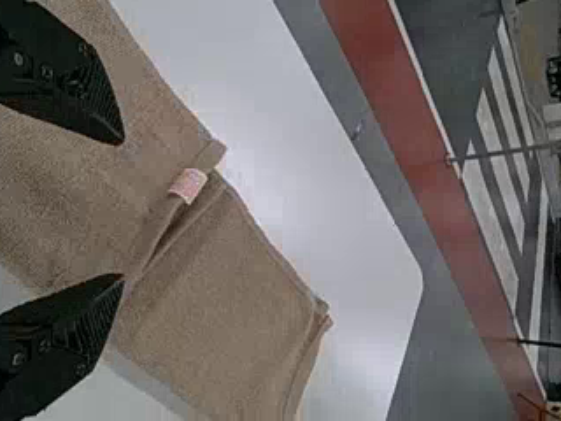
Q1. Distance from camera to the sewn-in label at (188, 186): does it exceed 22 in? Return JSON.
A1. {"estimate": false}

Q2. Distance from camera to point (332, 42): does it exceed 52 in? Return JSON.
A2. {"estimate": true}

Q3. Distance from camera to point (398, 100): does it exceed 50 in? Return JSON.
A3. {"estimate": true}

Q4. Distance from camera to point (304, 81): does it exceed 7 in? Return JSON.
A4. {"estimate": true}

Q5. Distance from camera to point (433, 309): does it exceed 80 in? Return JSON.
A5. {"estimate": true}

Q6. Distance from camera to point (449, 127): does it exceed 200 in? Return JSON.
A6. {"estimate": false}

